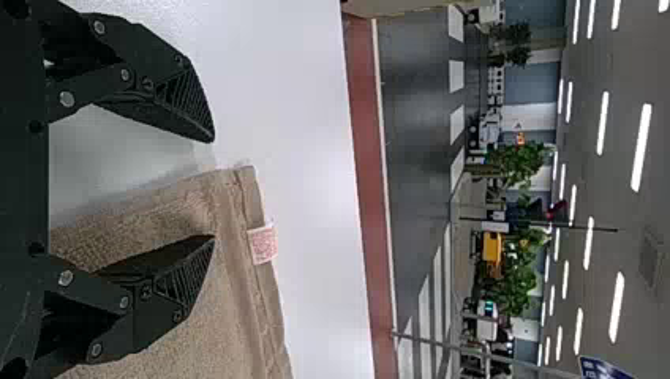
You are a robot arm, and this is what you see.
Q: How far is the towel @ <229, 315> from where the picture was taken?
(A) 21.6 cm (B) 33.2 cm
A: A
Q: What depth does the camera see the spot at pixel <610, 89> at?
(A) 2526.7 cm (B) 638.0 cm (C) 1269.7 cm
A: B
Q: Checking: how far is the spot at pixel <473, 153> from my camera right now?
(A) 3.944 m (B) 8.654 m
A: B
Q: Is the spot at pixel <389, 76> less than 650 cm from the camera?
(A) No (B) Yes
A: B
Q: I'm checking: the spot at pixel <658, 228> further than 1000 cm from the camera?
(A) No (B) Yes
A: A
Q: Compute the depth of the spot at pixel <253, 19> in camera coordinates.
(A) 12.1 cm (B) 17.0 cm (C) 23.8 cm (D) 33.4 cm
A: C
